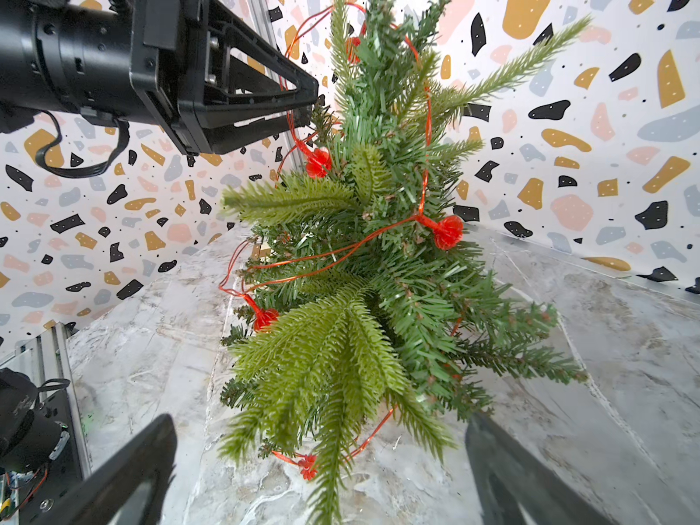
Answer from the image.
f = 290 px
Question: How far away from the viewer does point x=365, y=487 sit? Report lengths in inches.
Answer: 13.2 inches.

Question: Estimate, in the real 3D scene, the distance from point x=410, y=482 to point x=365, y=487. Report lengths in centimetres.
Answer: 5.0 centimetres.

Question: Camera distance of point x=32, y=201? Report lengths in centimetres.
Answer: 51.5 centimetres.

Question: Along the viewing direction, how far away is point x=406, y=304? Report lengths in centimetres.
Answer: 18.5 centimetres.

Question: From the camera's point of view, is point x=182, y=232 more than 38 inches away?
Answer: No.

